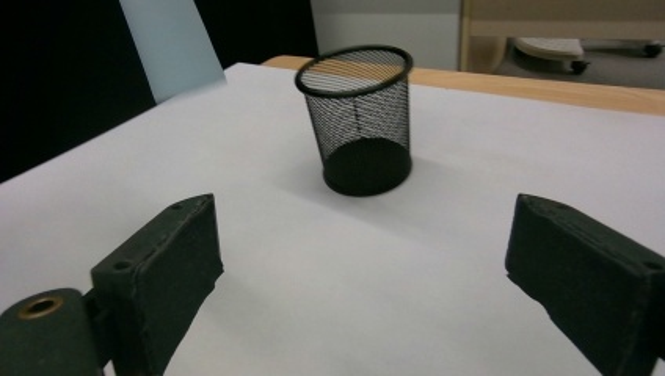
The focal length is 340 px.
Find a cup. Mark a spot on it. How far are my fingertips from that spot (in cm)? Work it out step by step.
Where the fingertips would meet: at (358, 207), depth ≈ 11.2 cm
Cup: at (356, 118), depth ≈ 24.1 cm
Forward = object depth - fingertip depth = 24.1 - 11.2 = 12.9 cm
Right of the fingertips ≈ 0.9 cm
Down from the fingertips ≈ -5.6 cm
Distance = sqrt(forward^2 + right^2 + down^2) = sqrt(12.9^2 + 0.9^2 + (-5.6)^2) = 14.1 cm
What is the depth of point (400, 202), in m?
0.278
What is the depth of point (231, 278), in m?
0.249
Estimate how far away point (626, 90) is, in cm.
37.1
